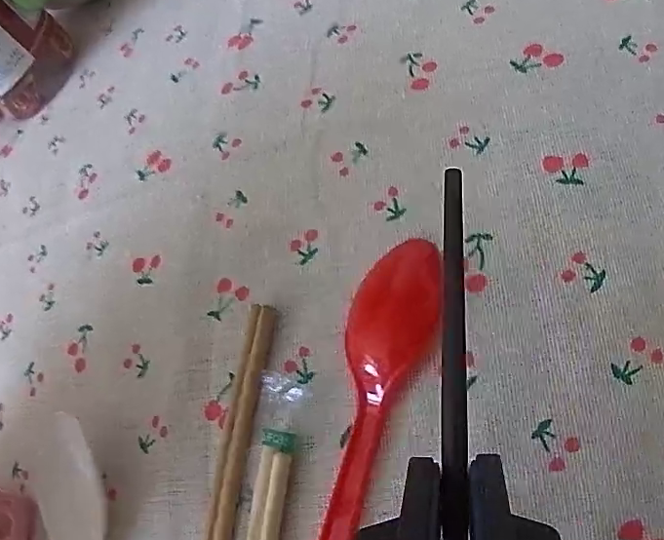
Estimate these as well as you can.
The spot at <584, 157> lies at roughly 16.6 centimeters from the camera.
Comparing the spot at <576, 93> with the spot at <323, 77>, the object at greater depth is the spot at <323, 77>.
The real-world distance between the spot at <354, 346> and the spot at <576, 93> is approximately 10.6 centimeters.
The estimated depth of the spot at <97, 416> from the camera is 20.4 centimeters.
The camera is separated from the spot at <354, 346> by 16.0 centimeters.
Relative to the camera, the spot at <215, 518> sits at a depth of 16.6 centimeters.
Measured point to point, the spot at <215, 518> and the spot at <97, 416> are 6.7 centimeters apart.
